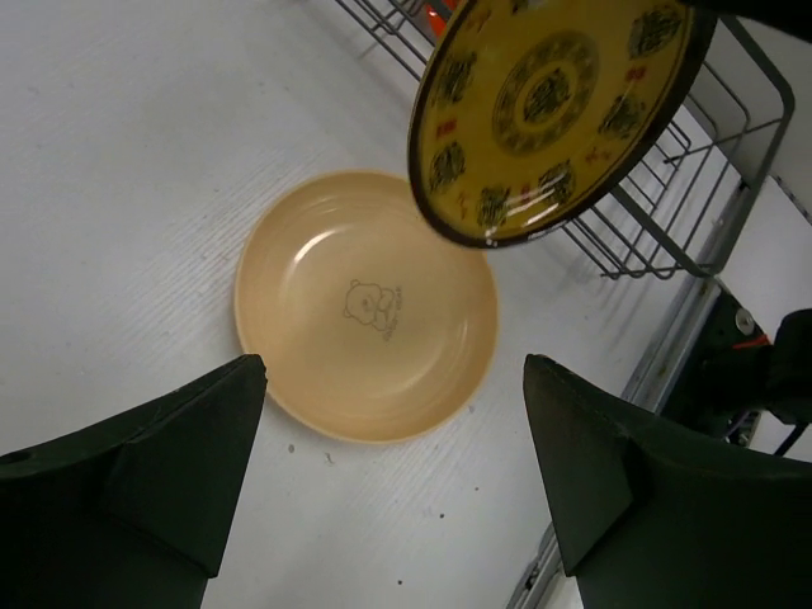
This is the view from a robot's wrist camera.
Would the NumPy slice img[:, img.shape[1] // 2:] include the large tan-yellow plate @ (546,98)?
=> yes
Suppose the image is mirrored across its horizontal midline. Is the rack @ (650,229) then right or left of centre?
=> right
If this photo were placed immediately to the right of another photo, would the rack @ (650,229) be closer to the join than to this photo's outer edge?
=> no
